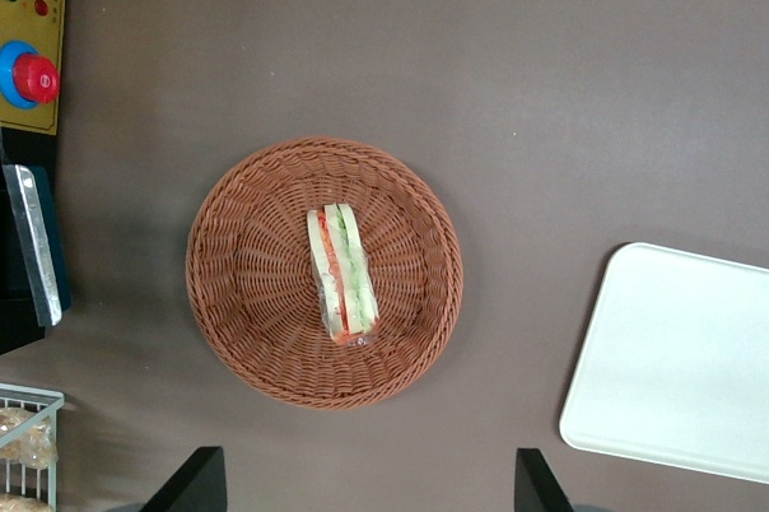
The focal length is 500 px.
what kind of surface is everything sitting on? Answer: a plain grey-brown flat surface
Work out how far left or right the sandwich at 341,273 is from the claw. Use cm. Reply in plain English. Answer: In the left-right direction, the sandwich at 341,273 is displaced from the claw by 5.3 cm to the left.
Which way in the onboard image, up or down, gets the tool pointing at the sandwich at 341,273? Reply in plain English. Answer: The gripper, to aim squarely at the sandwich at 341,273, must move in the image up.
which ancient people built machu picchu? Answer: the inca built it in the 15th century.
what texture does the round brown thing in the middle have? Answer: a woven wicker texture
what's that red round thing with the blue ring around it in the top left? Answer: it looks like a red push button or knob on a yellow panel.
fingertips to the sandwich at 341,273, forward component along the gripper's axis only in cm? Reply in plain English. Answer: Looking down the gripper's axis, the fingertips are behind the sandwich at 341,273 by 32.7 cm.
